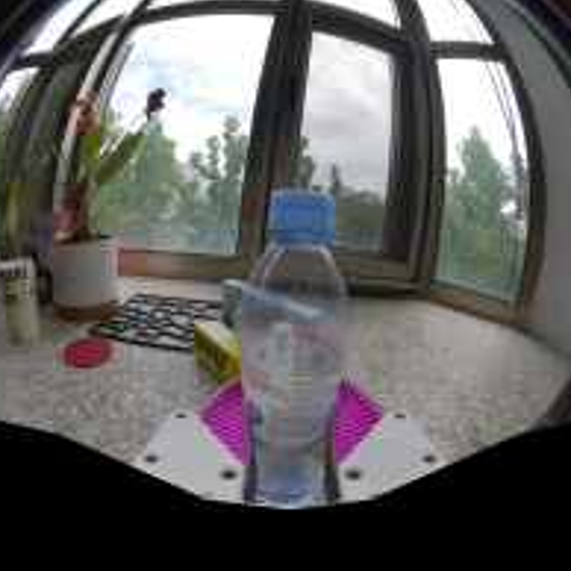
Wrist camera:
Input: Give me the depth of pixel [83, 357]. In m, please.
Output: Approximately 0.272 m
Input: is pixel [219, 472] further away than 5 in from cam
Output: No
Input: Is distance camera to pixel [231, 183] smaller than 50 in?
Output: Yes
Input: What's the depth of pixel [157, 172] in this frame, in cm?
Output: Approximately 70.2 cm
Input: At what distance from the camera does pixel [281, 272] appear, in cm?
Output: Approximately 9.7 cm
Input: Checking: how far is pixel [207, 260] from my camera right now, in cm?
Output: Approximately 78.2 cm
